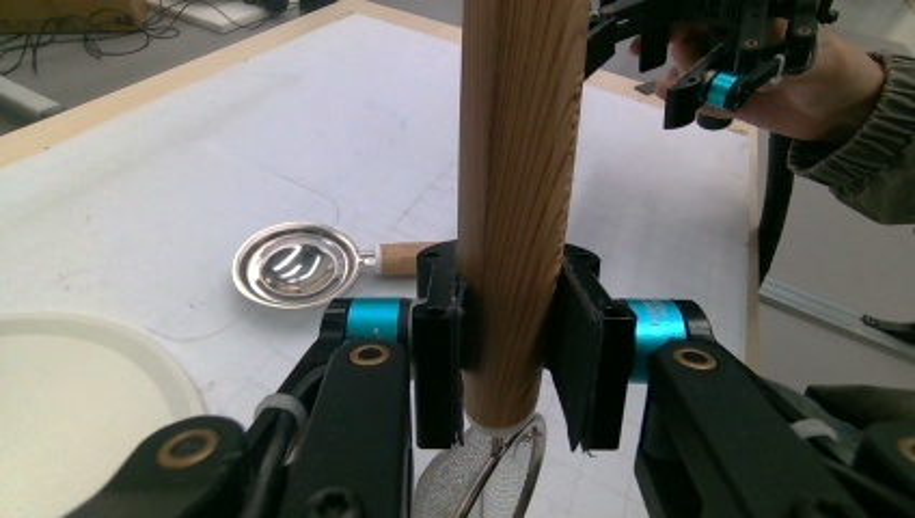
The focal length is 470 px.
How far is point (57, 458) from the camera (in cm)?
18.9
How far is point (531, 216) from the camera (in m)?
0.082
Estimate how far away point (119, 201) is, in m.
0.315
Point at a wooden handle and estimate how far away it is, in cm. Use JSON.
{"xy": [525, 35], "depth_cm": 7.0}
